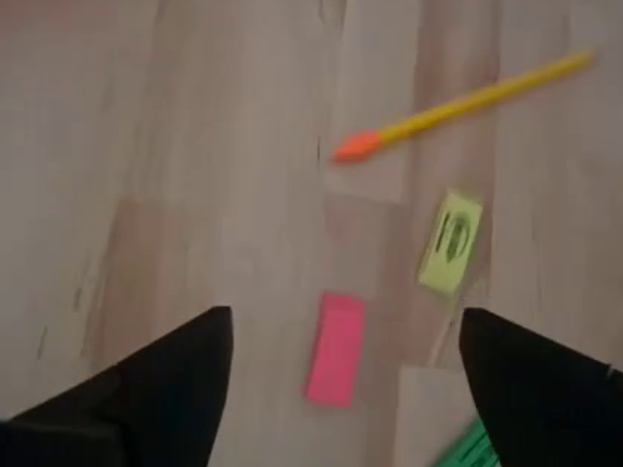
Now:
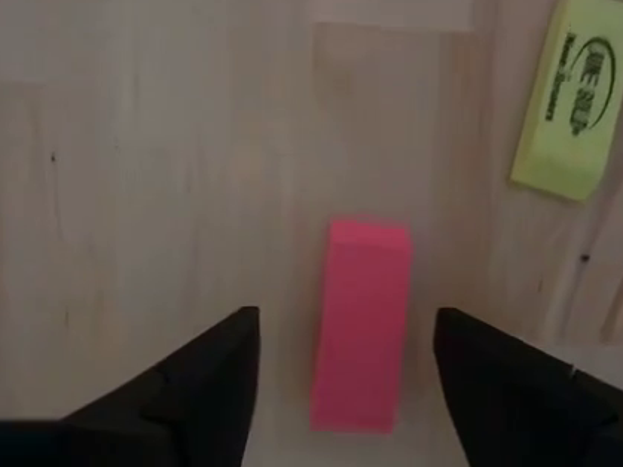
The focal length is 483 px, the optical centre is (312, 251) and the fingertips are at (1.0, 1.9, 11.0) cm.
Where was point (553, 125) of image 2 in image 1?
[438, 255]
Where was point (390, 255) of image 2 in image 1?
[356, 314]
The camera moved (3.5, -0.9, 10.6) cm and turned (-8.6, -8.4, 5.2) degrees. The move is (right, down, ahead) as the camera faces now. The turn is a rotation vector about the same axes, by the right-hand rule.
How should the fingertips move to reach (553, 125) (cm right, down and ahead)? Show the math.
Match in image 1: (438, 255)
Lens distortion: small
Corrected for the turn = (438, 255) rotated by (8.6, 8.4, -5.2) degrees = (516, 165)
Disparity in y = 165 − 125 = 40 px
Pixels from centre = 165 − 251 = -86 px
Depth = (focal length × move down − pixels from centre × move ahead) / disparity = (483 × (-0.9) − (-86) × 10.6) / 40 = (-434.7 − (-911.6)) / 40 = 476.9 / 40 = 11.9 cm
Right of the camera = (x − centre x) × depth / focal length = (553 − 312) × 11.9 / 483 = 5.9 cm
Down from the camera = (y − centre y) × depth / focal length = (125 − 251) × 11.9 / 483 = -3.1 cm
Offset = (right, down, depth) − fingertips = (5.9, -3.1, 11.9) − (1.0, 1.9, 11.0) = (4.9, -5.0, 0.9) cm
Between the fingers? no
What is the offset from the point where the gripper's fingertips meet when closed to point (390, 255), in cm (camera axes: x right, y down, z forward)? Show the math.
Match in image 1: (356, 314)
Lens distortion: small
Corrected for the turn = (356, 314) rotated by (8.6, 8.4, -5.2) degrees = (431, 234)
Disparity in x = 431 − 390 = 41 px
Pixels from centre = 431 − 312 = 119 px
Depth = (focal length × move right − pixels from centre × move ahead) / disparity = (483 × 3.5 − 119 × 10.6) / 41 = (1690.5 − 1261.4) / 41 = 429.1 / 41 = 10.5 cm
Right of the camera = (x − centre x) × depth / focal length = (390 − 312) × 10.5 / 483 = 1.7 cm
Down from the camera = (y − centre y) × depth / focal length = (255 − 251) × 10.5 / 483 = 0.1 cm
Offset = (right, down, depth) − fingertips = (1.7, 0.1, 10.5) − (1.0, 1.9, 11.0) = (0.7, -1.8, -0.5) cm
Between the fingers? no
